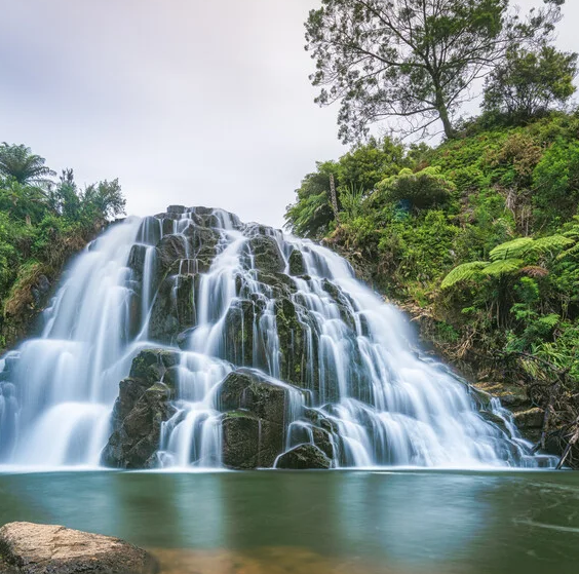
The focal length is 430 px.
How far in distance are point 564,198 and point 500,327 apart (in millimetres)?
5771

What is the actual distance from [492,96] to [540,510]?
2360 cm

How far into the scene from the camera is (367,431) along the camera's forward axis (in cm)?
857

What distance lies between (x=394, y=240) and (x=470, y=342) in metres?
5.73

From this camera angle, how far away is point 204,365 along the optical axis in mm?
9332

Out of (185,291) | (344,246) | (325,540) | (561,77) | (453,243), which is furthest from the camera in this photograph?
(561,77)

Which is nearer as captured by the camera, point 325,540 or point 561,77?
point 325,540

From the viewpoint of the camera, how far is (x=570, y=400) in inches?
337

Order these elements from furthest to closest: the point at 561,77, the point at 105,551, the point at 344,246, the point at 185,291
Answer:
the point at 561,77
the point at 344,246
the point at 185,291
the point at 105,551

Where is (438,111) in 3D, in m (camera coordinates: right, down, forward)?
(7.27, -8.30, 23.94)

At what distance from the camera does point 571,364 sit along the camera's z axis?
8.96 meters

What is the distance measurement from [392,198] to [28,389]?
14393 millimetres

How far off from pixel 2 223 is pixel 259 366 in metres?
11.5

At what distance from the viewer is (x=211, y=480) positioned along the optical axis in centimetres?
599

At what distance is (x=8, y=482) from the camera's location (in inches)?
224

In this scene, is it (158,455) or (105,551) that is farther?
(158,455)

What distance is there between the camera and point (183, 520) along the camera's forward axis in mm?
3544

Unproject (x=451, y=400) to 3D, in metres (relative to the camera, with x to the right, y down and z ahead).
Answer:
(3.62, 2.67, 9.66)

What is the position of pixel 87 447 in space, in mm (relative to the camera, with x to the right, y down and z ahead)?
(-4330, 3454, 8368)

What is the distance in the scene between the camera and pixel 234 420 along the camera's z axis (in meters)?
7.80

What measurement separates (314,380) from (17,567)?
8117 mm

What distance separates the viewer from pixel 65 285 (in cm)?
1359

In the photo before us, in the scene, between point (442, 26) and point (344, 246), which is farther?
point (442, 26)
